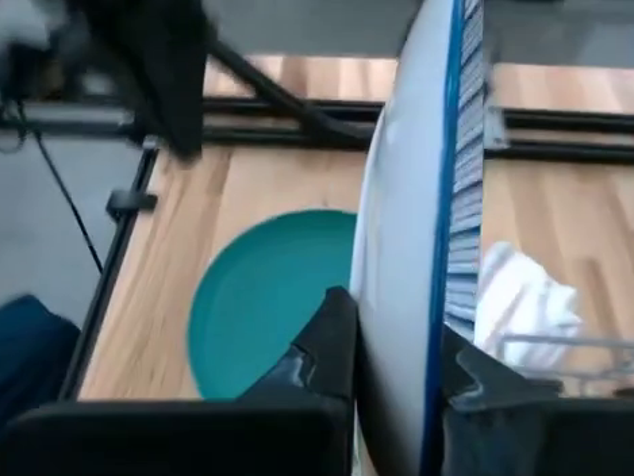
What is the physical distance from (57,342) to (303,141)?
458 mm

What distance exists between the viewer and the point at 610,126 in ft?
1.87

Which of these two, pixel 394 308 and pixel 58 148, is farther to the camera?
pixel 58 148

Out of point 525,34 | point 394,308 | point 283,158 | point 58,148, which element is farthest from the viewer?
point 525,34

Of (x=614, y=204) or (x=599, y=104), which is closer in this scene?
(x=614, y=204)

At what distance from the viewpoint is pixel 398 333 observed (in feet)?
0.24

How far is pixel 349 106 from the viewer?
59.1 cm

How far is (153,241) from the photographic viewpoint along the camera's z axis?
0.51 m

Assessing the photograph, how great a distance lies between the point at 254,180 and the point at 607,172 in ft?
1.48

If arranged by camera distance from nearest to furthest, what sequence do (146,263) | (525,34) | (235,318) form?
(235,318), (146,263), (525,34)

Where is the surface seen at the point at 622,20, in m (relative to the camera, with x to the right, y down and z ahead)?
(1.431, -1.016, 2.024)

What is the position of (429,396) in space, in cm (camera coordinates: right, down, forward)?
(1.6, 2.3, 6.3)

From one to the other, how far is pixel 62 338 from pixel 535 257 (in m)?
0.65

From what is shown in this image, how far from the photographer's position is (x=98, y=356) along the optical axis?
438 millimetres

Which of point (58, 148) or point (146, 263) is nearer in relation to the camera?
point (146, 263)

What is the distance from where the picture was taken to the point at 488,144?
0.55m

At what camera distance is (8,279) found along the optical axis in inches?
51.93

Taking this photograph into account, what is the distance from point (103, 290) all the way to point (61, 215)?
1150mm

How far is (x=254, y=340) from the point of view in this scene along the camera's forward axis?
1.386 feet

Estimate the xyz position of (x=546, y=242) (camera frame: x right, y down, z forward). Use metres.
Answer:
(0.265, 0.005, 0.501)

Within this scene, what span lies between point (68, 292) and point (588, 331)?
1322 mm

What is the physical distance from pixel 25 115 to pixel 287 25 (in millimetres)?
1715

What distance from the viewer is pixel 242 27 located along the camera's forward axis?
2064 millimetres
